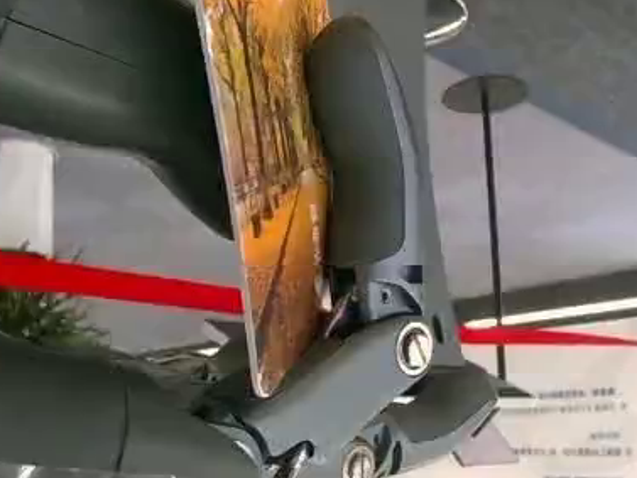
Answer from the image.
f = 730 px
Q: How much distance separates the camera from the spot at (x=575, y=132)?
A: I'd say 2.771 metres.
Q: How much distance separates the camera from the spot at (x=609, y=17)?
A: I'd say 1.977 metres.
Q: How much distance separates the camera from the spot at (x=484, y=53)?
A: I'd say 2.160 metres.
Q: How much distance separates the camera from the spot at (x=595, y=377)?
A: I'd say 5.066 metres.
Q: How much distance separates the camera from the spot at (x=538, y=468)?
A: I'd say 5.183 metres.
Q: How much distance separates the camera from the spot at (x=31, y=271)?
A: I'd say 1.166 metres.
